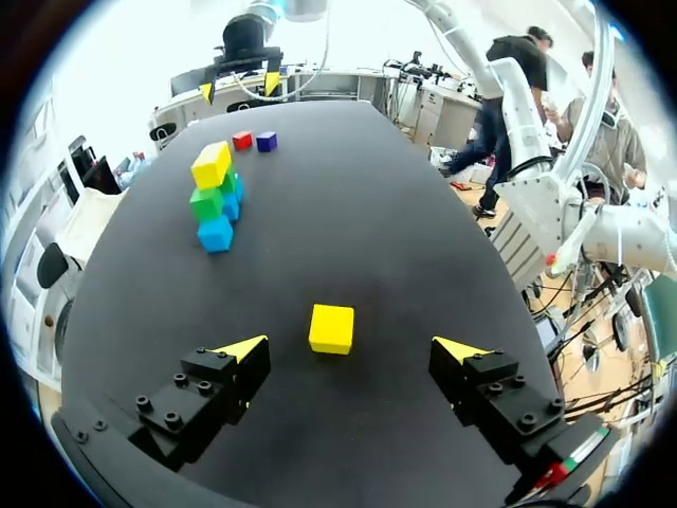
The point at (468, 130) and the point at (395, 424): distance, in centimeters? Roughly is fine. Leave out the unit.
231
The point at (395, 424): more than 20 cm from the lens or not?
Nope
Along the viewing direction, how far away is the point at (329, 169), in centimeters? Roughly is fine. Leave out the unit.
34
